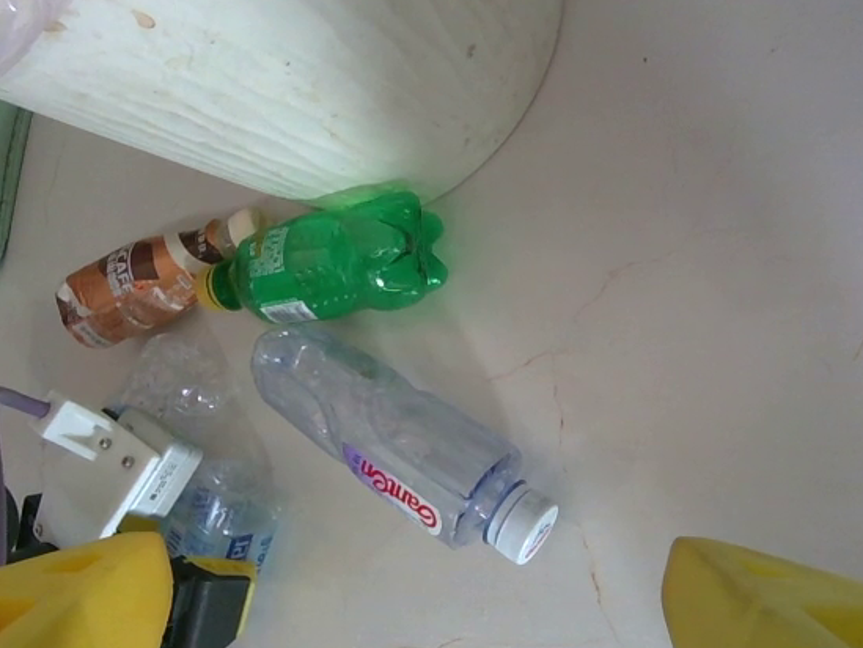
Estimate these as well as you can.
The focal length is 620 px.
If the picture were rotated 90 degrees clockwise, would the orange-brown bottle at (134, 290) appear below or above the green bottle at (326, 265)?

Above.

If the green bottle at (326, 265)'s image x-coordinate (increasing rightward) were mistakenly reported using the orange-brown bottle at (134, 290)'s, would the value be too small or too large?

Too small.

